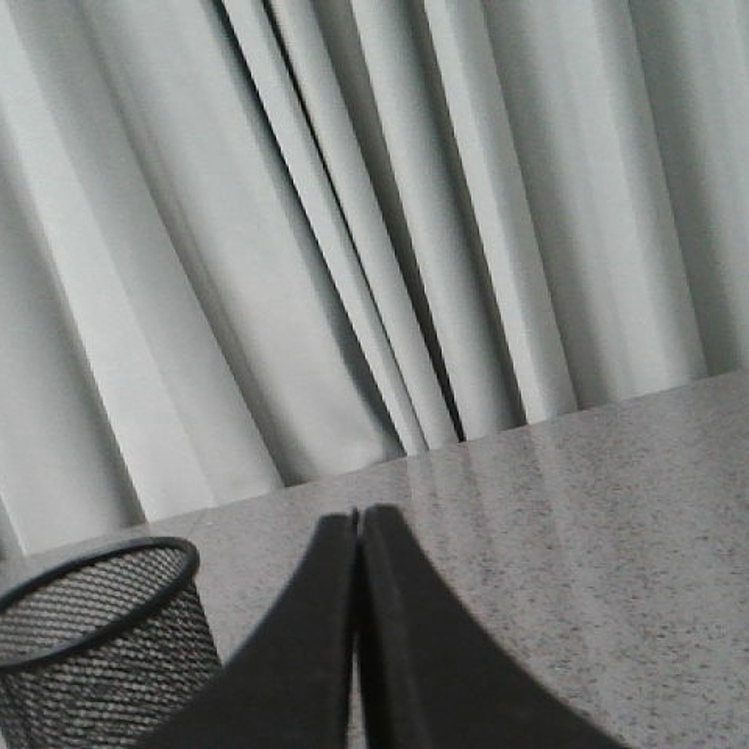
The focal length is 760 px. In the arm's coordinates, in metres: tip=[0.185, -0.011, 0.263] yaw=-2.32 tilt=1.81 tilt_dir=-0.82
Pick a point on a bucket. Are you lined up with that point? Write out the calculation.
Bucket: at (94, 643)
Spot straight below the gripper: below the picture
Error right in the picture ≈ -0.108 m
Error up in the picture ≈ 0.131 m
Picture right, in the arm's axes = (cos(yaw), sin(yaw)) = (cos(-2.32), sin(-2.32)) = (-0.681, -0.732)
Picture up, in the arm's axes = (-sin(yaw), cos(yaw)) = (0.732, -0.681)
Move = error right · picture right + error up · picture up = -0.108 · (-0.681, -0.732) + 0.131 · (0.732, -0.681) = (0.169, -0.010) m
New position = tip + move = (0.185, -0.011) + (0.169, -0.010) = (0.354, -0.021) m
Distance to move = √(0.169² + (-0.010)²) = 0.169 m
Lined up (within 0.02 m)? 0.169 ≥ 0.02, so no
